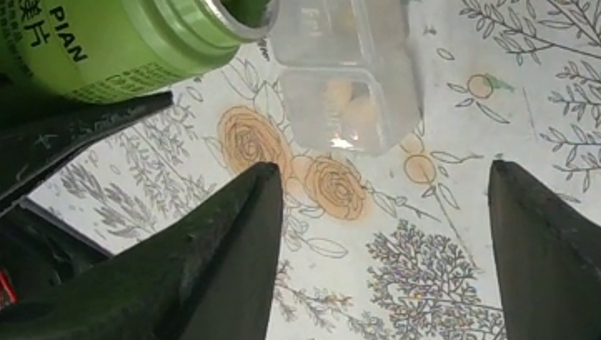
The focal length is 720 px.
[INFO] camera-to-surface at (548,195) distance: 12.0 cm
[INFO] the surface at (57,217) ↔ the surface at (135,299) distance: 38.6 cm
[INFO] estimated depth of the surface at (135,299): 8.4 cm
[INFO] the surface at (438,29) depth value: 21.6 cm
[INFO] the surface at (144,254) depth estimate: 10.2 cm
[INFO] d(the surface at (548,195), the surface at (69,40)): 13.0 cm
